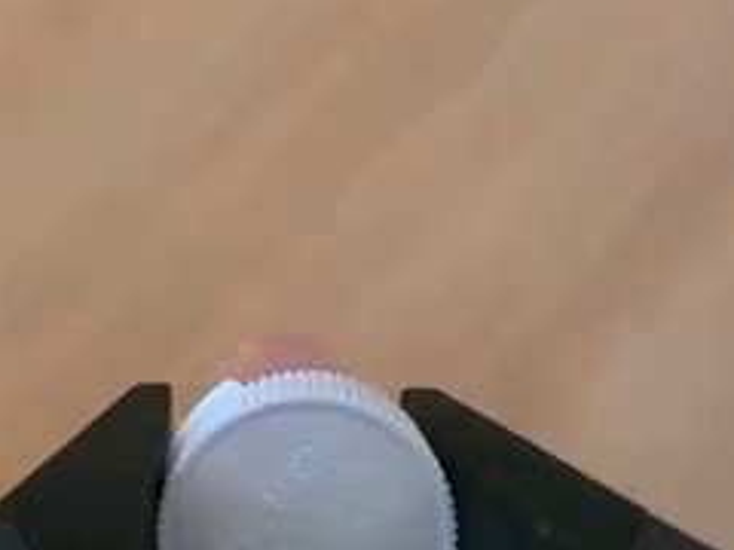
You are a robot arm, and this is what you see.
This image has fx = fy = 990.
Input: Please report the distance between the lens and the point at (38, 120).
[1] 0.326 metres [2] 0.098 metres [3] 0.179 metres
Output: 3
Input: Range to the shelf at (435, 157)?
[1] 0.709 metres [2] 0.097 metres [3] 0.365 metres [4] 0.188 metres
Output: 4
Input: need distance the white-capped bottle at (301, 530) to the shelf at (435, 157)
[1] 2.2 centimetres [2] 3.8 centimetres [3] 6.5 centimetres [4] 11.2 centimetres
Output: 4
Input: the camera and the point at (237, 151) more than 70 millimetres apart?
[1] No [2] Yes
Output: 2
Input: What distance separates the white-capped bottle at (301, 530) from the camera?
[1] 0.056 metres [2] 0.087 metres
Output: 2
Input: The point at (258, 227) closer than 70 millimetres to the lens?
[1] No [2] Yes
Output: 1
